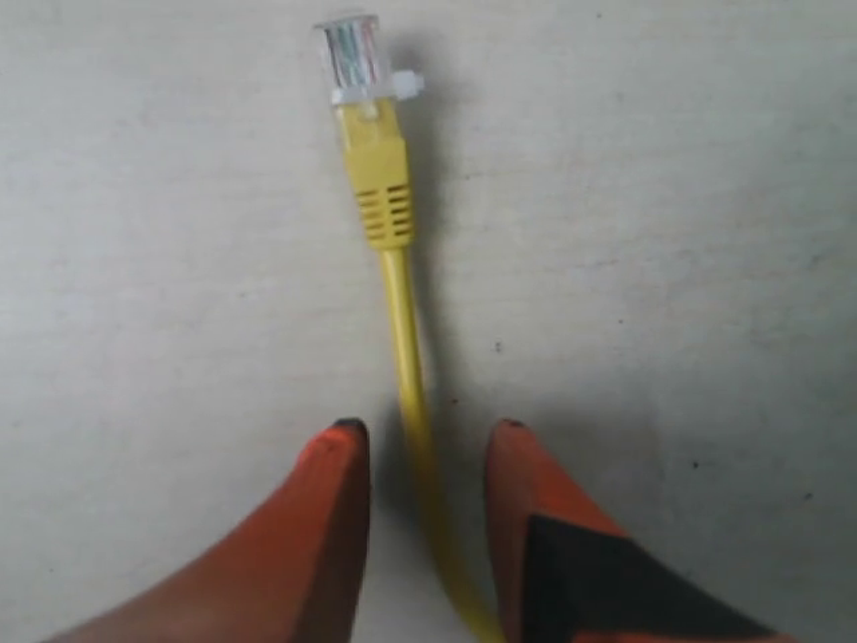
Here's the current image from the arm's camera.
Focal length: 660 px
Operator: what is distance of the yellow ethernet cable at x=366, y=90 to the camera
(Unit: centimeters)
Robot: 10.7cm.
